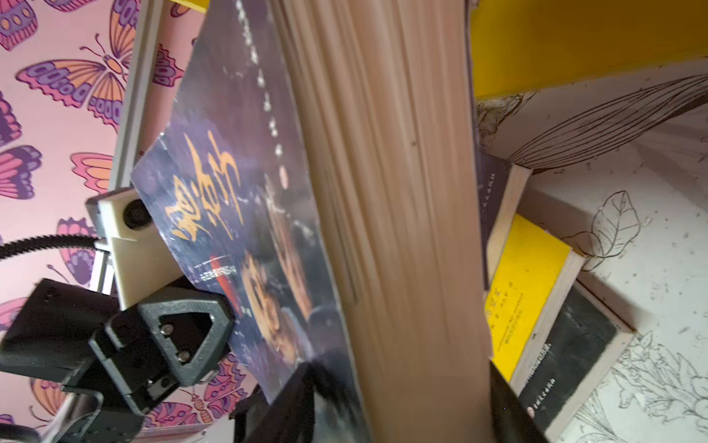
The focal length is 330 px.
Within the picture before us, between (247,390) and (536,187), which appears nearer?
(536,187)

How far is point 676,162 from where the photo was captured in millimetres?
172

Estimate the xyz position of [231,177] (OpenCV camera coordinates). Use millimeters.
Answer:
(-36, -13, 104)

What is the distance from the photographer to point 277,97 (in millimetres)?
61

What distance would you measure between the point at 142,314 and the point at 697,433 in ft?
1.075

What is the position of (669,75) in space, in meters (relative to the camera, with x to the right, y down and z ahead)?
(0.194, -0.084, 0.177)

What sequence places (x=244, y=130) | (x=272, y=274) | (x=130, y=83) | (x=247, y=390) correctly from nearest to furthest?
(x=244, y=130) → (x=272, y=274) → (x=130, y=83) → (x=247, y=390)

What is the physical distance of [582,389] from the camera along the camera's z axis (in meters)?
0.203

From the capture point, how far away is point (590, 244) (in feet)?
0.703

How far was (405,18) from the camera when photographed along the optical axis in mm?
59

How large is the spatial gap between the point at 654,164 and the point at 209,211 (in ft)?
0.808

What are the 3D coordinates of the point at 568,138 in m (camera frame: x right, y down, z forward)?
(0.167, -0.060, 0.237)

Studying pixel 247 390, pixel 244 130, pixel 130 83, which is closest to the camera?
pixel 244 130

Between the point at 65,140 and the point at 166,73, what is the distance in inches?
7.59

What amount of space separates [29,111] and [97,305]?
482 millimetres

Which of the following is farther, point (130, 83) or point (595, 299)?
point (130, 83)

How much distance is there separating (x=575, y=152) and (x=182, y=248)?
27.6 cm

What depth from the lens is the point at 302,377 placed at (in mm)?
94

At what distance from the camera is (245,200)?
0.331 ft

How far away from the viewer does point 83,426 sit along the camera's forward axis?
332 mm

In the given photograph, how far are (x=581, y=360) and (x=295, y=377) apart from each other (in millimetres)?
192

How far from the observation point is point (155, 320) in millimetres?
243

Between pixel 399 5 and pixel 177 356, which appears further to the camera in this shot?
pixel 177 356
